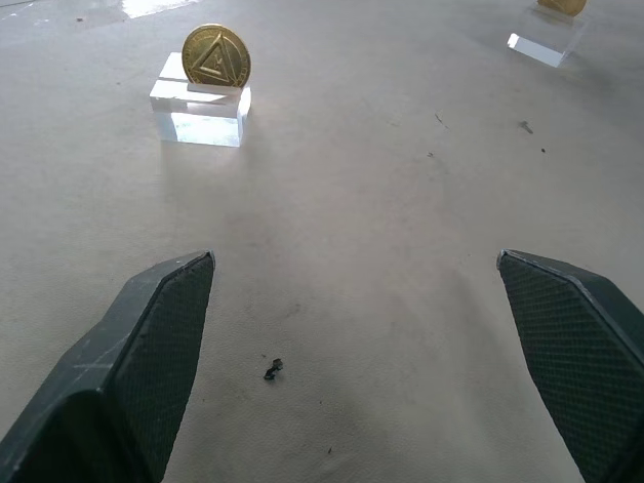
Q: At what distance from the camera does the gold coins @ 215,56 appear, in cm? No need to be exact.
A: Around 15 centimetres.
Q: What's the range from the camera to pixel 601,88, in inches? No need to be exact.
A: Around 9 inches.
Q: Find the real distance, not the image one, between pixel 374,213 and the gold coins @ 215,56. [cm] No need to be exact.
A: Around 8 centimetres.
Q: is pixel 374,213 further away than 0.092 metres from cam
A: Yes.
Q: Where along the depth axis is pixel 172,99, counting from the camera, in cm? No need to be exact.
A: Around 14 centimetres.
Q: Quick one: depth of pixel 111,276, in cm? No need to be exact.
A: Around 12 centimetres.
